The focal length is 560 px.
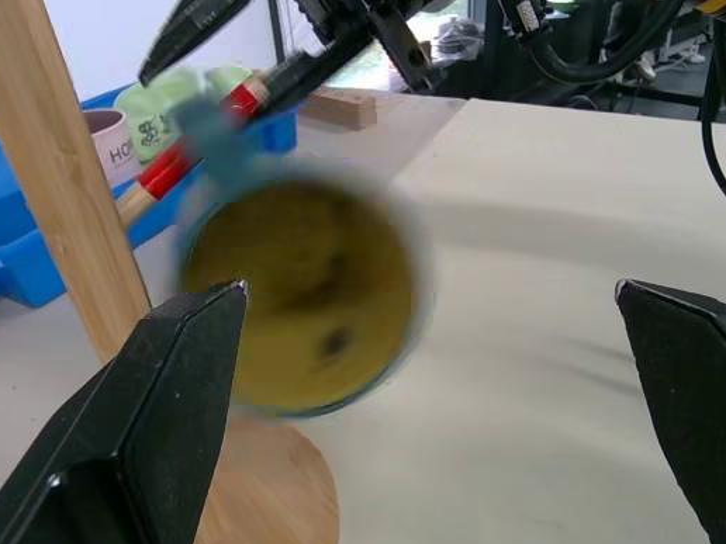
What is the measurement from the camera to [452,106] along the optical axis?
0.76m

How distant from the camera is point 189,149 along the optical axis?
18.8cm

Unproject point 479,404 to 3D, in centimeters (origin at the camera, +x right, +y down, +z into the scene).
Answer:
(6.7, 7.7, 31.9)

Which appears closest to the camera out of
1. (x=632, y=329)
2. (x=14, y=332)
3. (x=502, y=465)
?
(x=632, y=329)

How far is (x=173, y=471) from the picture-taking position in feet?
0.23

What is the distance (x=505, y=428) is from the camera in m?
0.30

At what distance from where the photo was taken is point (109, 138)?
470 millimetres

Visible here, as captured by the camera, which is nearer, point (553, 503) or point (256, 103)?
point (256, 103)

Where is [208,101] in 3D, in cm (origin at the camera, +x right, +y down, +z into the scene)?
(-5.0, -5.6, 18.4)

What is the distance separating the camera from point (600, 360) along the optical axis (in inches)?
13.32

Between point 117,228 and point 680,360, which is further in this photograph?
point 117,228

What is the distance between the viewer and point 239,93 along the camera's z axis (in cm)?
18.3

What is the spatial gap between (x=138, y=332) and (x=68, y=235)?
0.12 metres

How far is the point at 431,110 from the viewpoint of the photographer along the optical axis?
2.469 ft

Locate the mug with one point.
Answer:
(306,300)

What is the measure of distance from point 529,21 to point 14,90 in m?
0.17

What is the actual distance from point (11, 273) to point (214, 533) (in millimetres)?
272
